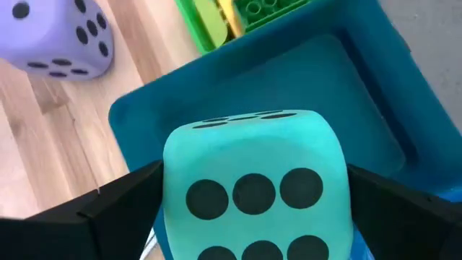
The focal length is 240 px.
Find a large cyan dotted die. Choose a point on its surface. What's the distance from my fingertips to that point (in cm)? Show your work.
Where the fingertips would meet: pixel (253, 171), depth ≈ 10.9 cm
Large cyan dotted die: pixel (257, 190), depth ≈ 8.9 cm
Ahead = object depth - fingertip depth = 8.9 - 10.9 = -2.0 cm
Right of the fingertips ≈ 0.0 cm
Down from the fingertips ≈ 0.4 cm
Total distance = √(ahead² + right² + down²) = √((-2.0)² + 0.0² + 0.4²) = 2.0 cm
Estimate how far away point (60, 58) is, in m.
0.224
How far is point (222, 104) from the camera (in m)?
0.266
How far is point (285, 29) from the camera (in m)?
0.217
